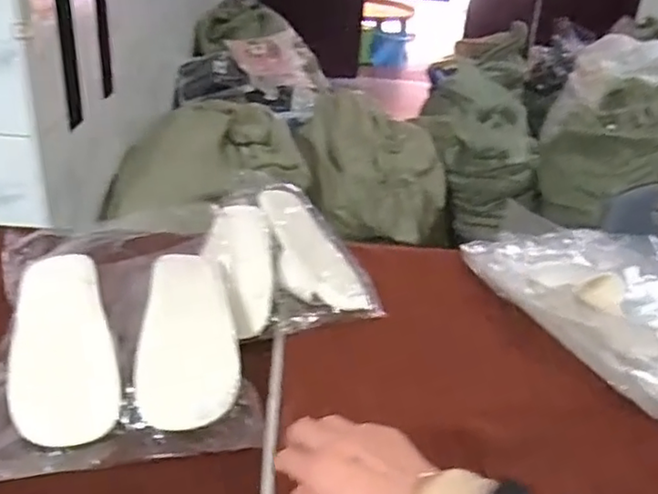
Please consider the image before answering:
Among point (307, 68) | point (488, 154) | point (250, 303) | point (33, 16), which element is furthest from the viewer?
point (307, 68)

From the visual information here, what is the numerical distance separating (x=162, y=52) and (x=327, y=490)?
7.210 feet

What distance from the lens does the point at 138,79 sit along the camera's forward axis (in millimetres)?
2171

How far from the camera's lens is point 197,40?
2730 millimetres

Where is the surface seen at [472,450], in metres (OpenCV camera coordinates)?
(0.141, 0.200, 0.628)

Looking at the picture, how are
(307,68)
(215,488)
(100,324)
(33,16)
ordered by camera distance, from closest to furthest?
(215,488) < (100,324) < (33,16) < (307,68)

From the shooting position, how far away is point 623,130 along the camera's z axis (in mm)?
2540

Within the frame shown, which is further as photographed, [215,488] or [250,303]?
[250,303]

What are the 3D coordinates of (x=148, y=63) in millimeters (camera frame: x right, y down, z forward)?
(-627, -636, 2221)

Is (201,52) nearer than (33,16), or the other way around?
(33,16)

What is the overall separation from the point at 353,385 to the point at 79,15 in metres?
1.189

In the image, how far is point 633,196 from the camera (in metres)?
1.396

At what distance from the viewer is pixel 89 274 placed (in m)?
0.750

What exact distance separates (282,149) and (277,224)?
1.036 m

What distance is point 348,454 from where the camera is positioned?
430 millimetres

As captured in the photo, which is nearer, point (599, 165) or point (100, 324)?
point (100, 324)

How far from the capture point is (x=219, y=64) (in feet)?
8.156

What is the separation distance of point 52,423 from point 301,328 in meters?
0.304

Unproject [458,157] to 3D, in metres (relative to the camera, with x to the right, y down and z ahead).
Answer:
(0.442, -0.306, 2.183)

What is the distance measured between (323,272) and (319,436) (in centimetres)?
40.7

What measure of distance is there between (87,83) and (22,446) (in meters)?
1.146

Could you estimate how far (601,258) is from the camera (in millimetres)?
1028

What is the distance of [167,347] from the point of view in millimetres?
691
